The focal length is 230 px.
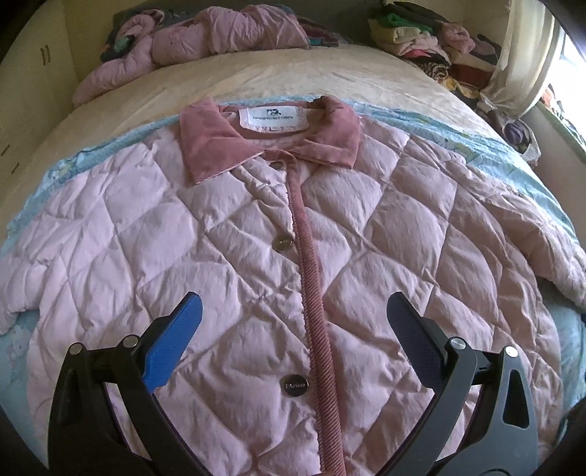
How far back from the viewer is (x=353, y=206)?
196 millimetres

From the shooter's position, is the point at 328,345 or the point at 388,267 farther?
the point at 388,267

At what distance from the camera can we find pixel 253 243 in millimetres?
169

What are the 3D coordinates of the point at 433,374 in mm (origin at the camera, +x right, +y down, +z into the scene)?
(50, 50, 57)

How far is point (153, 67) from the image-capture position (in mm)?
782

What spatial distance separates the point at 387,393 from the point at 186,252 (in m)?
0.173

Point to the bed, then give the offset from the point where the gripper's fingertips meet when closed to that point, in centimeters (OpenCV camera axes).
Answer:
[293, 78], offset (0.2, -43.0, 34.9)

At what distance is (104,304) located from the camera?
0.127 metres

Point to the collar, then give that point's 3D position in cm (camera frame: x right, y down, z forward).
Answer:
(221, 146), at (-7.7, -9.4, 22.3)

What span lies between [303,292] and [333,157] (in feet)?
0.475

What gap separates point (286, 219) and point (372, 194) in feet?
0.290

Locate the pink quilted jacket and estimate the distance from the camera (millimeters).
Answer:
(234, 234), 173 millimeters

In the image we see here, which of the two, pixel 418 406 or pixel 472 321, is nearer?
pixel 418 406

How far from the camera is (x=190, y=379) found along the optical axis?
10.4 centimetres

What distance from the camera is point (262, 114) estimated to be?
0.276 meters

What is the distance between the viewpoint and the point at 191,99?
0.408m

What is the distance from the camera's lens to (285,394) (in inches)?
4.11

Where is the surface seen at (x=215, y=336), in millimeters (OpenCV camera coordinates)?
(-48, 64, 125)

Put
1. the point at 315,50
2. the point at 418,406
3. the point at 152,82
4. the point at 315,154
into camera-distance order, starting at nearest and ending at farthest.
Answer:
the point at 418,406, the point at 315,154, the point at 152,82, the point at 315,50

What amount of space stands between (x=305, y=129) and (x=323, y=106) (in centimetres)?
6.3
